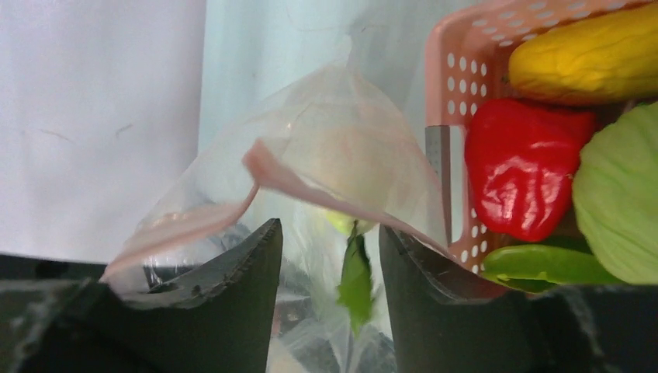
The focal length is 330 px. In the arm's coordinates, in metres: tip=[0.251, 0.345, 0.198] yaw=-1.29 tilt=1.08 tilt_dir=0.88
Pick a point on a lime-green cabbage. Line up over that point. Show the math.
Lime-green cabbage: at (615, 180)
Spot straight below the gripper: (440, 206)
Gap right in the picture ≈ 0.088 m
Gap up in the picture ≈ 0.021 m
Picture right, in the arm's axes = (cos(yaw), sin(yaw)) = (cos(-1.29), sin(-1.29)) = (0.277, -0.961)
Picture up, in the arm's axes = (-sin(yaw), cos(yaw)) = (0.961, 0.277)
Move = gap right × picture right + gap up × picture up = 0.088 × (0.277, -0.961) + 0.021 × (0.961, 0.277) = (0.045, -0.079) m
New position = tip + move = (0.251, 0.345) + (0.045, -0.079) = (0.296, 0.266) m
Distance to move = √(0.045² + (-0.079)²) = 0.091 m
Lined up already (within 0.02 m)? 0.091 ≥ 0.02, so no
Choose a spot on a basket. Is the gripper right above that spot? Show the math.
Basket: at (476, 36)
Spot straight below the gripper: (440, 206)
Gap right in the picture ≈ 0.014 m
Gap up in the picture ≈ 0.108 m
Picture right, in the arm's axes = (cos(yaw), sin(yaw)) = (cos(-1.29), sin(-1.29)) = (0.277, -0.961)
Picture up, in the arm's axes = (-sin(yaw), cos(yaw)) = (0.961, 0.277)
Move = gap right × picture right + gap up × picture up = 0.014 × (0.277, -0.961) + 0.108 × (0.961, 0.277) = (0.108, 0.016) m
New position = tip + move = (0.251, 0.345) + (0.108, 0.016) = (0.359, 0.361) m
Distance to move = √(0.108² + 0.016²) = 0.109 m
Lined up (within 0.02 m)? 0.109 ≥ 0.02, so no
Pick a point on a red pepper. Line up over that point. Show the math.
Red pepper: at (528, 136)
Spot straight below the gripper: (440, 206)
Gap right in the picture ≈ 0.047 m
Gap up in the picture ≈ 0.044 m
Picture right, in the arm's axes = (cos(yaw), sin(yaw)) = (cos(-1.29), sin(-1.29)) = (0.277, -0.961)
Picture up, in the arm's axes = (-sin(yaw), cos(yaw)) = (0.961, 0.277)
Move = gap right × picture right + gap up × picture up = 0.047 × (0.277, -0.961) + 0.044 × (0.961, 0.277) = (0.055, -0.033) m
New position = tip + move = (0.251, 0.345) + (0.055, -0.033) = (0.306, 0.312) m
Distance to move = √(0.055² + (-0.033)²) = 0.064 m
Lined up already (within 0.02 m)? 0.064 ≥ 0.02, so no
